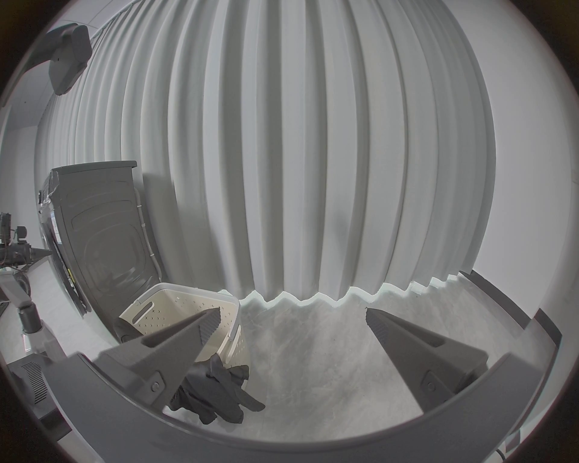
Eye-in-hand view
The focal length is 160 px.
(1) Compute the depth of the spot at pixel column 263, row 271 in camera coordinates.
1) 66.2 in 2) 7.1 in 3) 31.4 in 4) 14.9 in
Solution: 3)
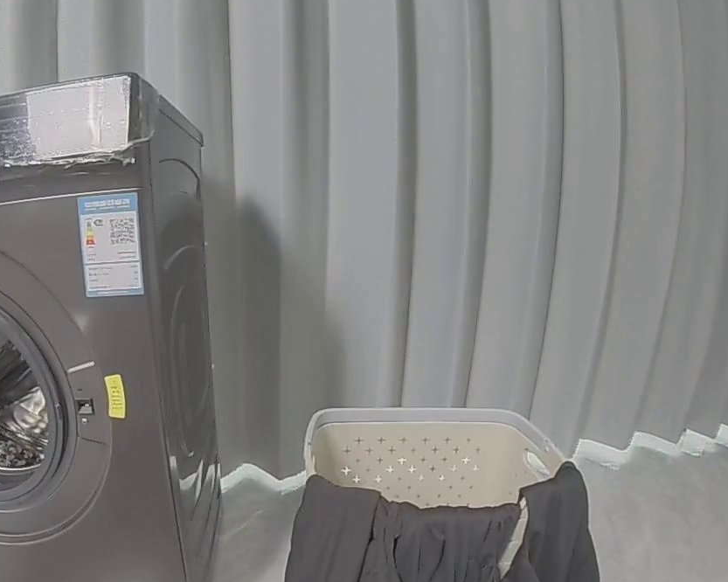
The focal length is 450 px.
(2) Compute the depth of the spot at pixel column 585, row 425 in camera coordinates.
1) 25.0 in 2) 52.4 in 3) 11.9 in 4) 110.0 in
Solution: 2)
